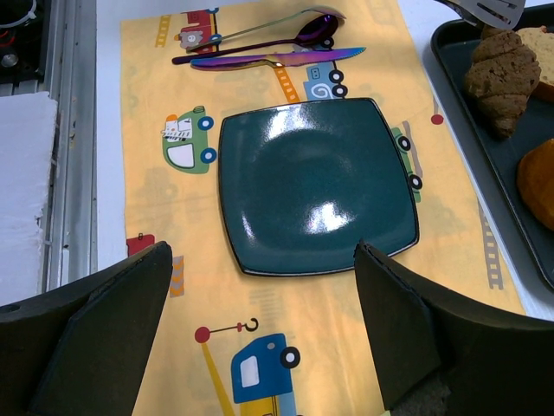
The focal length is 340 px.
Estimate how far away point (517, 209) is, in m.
0.326
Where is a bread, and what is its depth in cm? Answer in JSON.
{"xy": [500, 73], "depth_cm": 34.7}
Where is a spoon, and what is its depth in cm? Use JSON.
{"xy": [315, 24], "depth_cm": 42.0}
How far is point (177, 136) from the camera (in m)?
0.382
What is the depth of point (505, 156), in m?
0.367
